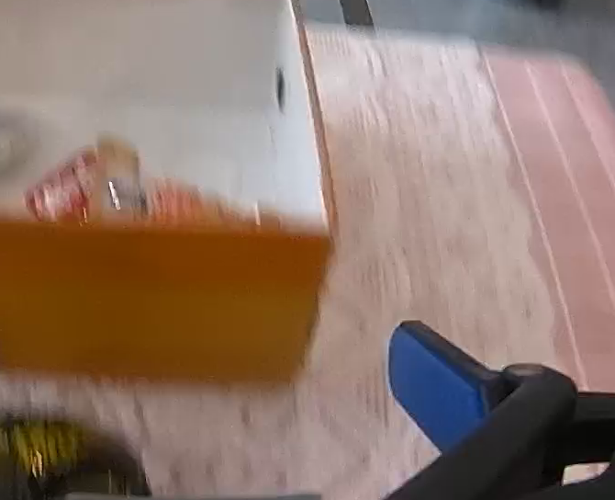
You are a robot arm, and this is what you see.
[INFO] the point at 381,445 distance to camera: 32.5 centimetres.
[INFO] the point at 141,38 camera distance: 41.1 centimetres.
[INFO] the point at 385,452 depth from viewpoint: 32.2 centimetres.
